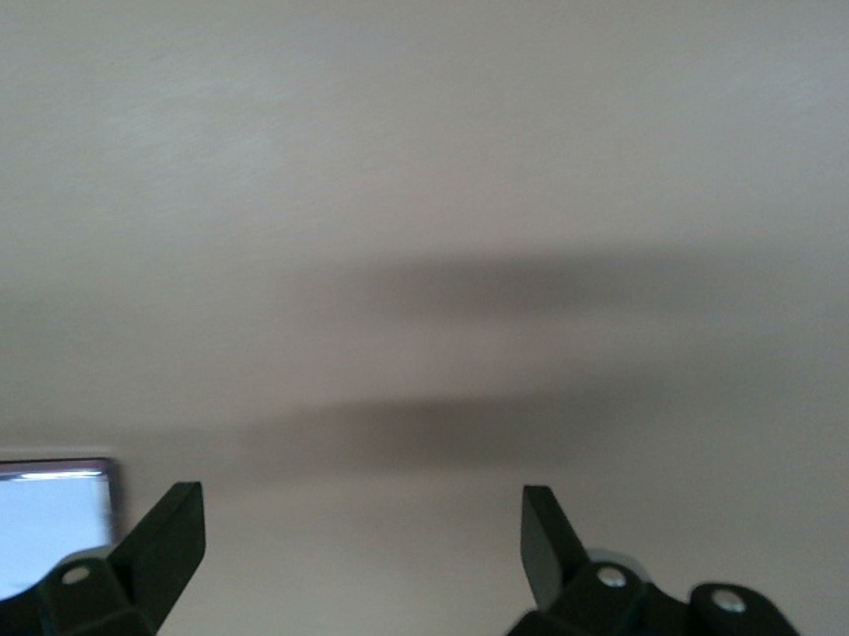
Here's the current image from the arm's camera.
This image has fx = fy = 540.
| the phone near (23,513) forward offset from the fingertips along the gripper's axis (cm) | 9.2 |
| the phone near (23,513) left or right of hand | left |
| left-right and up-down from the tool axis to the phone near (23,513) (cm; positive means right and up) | -17.3, -5.3 |
